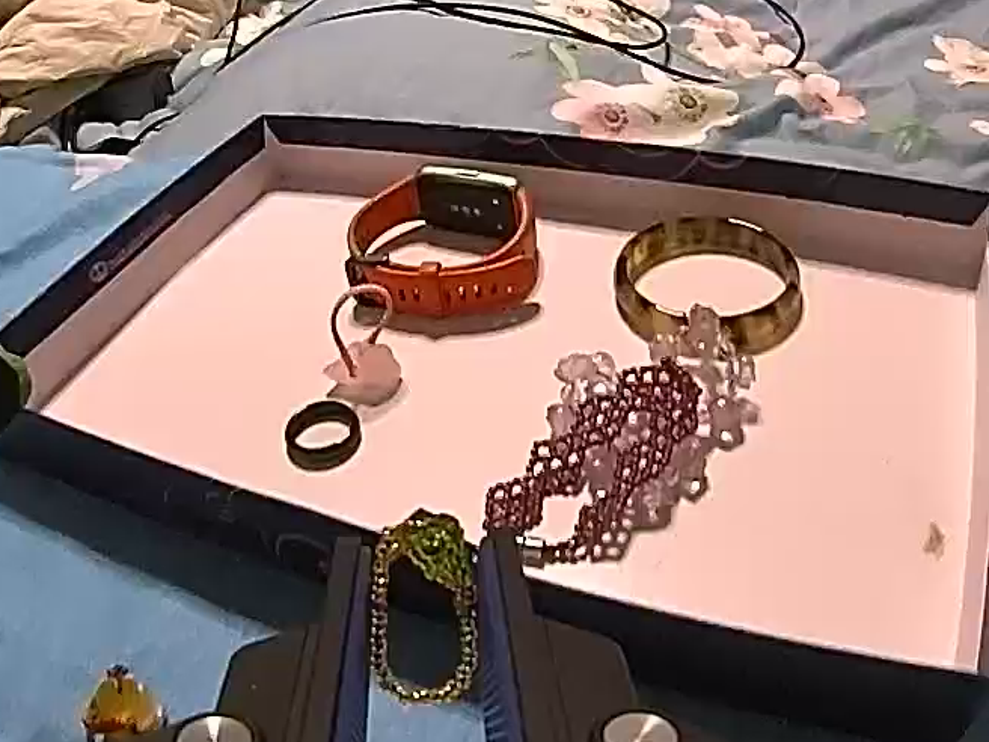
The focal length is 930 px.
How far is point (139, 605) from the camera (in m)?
0.233
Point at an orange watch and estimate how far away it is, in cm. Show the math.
Location: (440, 196)
Edges: (347, 242), (535, 242)
Size in the image = 535 − 347 = 188 px
Physical size ≈ 6.8 cm
Depth = focal length × physical size / size in the image = 930 × 6.8 / 188 = 33.6 cm
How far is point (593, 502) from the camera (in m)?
0.234
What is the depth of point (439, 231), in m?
0.352
